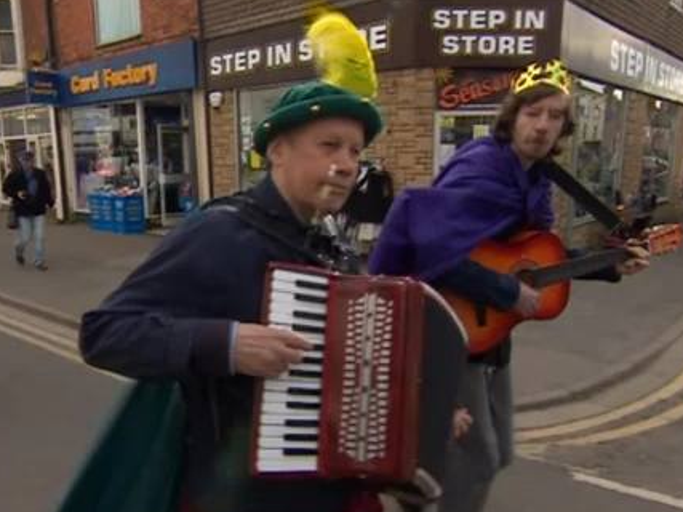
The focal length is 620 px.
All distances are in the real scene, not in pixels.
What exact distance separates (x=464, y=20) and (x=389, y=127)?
1.67m

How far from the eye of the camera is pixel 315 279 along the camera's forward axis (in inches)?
51.5

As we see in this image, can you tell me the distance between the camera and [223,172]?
1123cm

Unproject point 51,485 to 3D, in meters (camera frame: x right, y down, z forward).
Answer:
(-1.57, 1.25, 3.28)

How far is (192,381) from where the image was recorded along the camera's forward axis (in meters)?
1.45

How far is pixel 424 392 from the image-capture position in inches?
55.7

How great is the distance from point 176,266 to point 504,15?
26.5 ft

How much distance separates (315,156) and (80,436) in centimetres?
323

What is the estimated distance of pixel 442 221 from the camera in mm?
2209

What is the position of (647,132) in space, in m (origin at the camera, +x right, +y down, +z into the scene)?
(6.10, -2.49, 13.06)

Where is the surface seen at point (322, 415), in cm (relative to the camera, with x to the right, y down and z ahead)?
(-4, 34, 134)

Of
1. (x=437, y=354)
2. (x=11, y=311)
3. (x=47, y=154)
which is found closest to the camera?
(x=437, y=354)

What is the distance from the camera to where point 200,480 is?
1.50 m

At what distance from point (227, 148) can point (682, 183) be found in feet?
38.2

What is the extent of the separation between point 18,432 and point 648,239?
12.4 feet

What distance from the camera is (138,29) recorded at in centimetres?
1217

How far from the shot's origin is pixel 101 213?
12902 millimetres

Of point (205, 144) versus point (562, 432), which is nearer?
point (562, 432)

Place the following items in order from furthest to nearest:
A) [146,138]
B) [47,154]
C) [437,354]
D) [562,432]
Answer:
[47,154], [146,138], [562,432], [437,354]

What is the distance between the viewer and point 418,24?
8.27 meters

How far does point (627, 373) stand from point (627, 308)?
2110mm

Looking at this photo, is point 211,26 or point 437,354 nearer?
point 437,354
